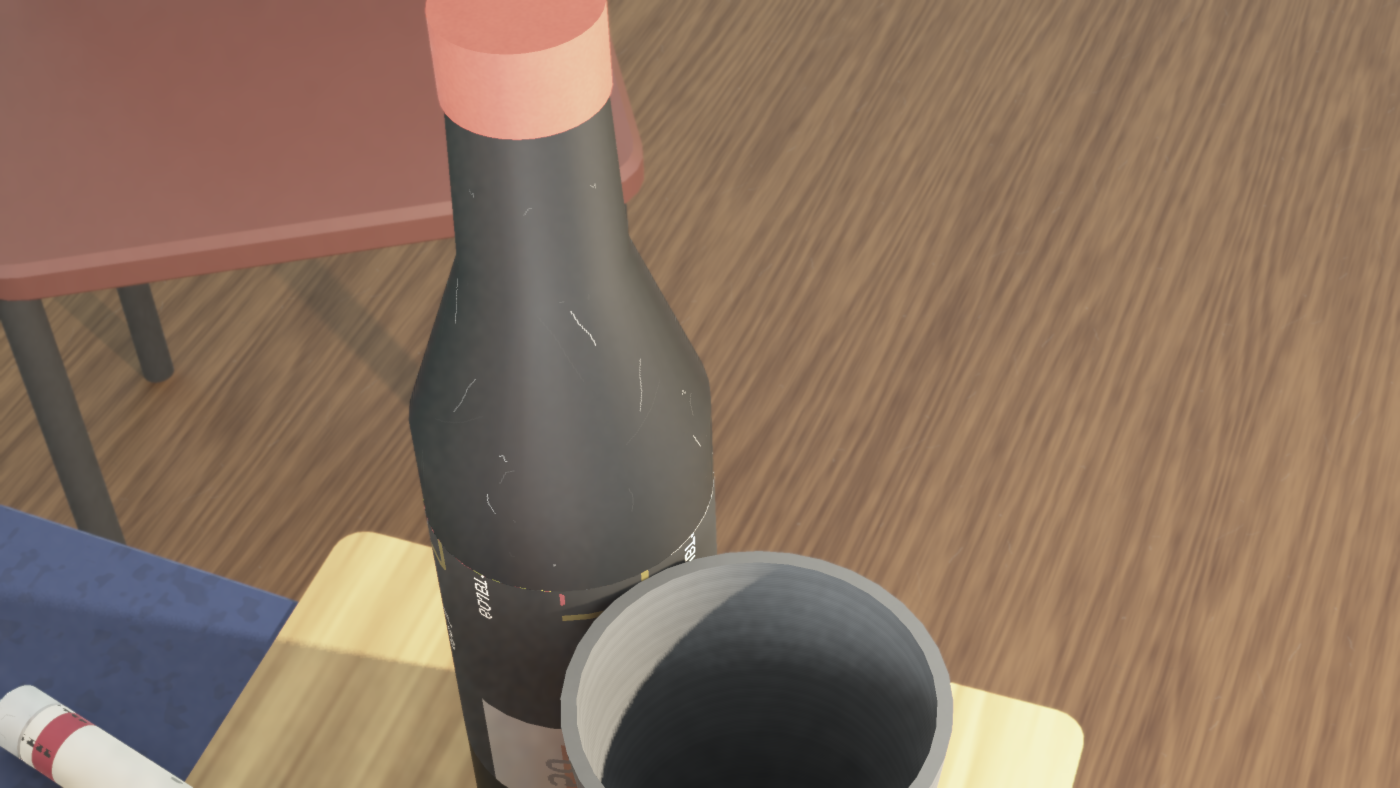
<question>Taking depth into account, what's the distance between the bottle at [546, 379] and the spot at pixel [1281, 657]?</question>
<answer>Somewhere around 131.4 cm.</answer>
<question>Please tell me the depth of the bottle at [546, 379] as seen from the camera.</question>
<answer>Close to 36.5 cm.</answer>
<question>Could you figure out which of the spot at pixel [1281, 657] and the spot at pixel [871, 49] is farther away?</question>
<answer>Farther: the spot at pixel [871, 49]</answer>
<question>the camera and the spot at pixel [411, 494] more than 390 cm apart?</question>
<answer>nope</answer>
<question>how far is it the spot at pixel [871, 49] to the spot at pixel [819, 643]</question>
<answer>approx 181.7 cm</answer>
<question>Let me know the depth of the spot at pixel [1171, 556].</question>
<answer>Around 164.6 cm.</answer>
